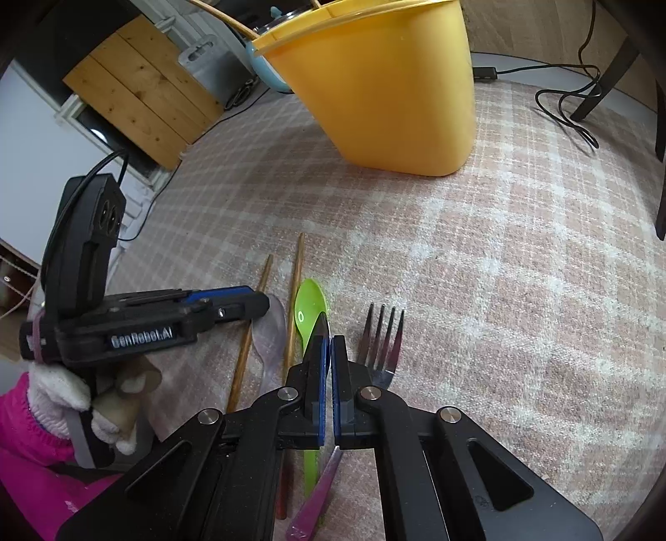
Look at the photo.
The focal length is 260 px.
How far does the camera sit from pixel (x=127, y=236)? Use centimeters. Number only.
44.8

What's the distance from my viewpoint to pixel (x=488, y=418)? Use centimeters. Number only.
10.0

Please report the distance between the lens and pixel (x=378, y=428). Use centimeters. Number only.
6.4

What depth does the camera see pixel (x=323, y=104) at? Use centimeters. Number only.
15.0

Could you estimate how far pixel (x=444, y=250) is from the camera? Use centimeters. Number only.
15.1

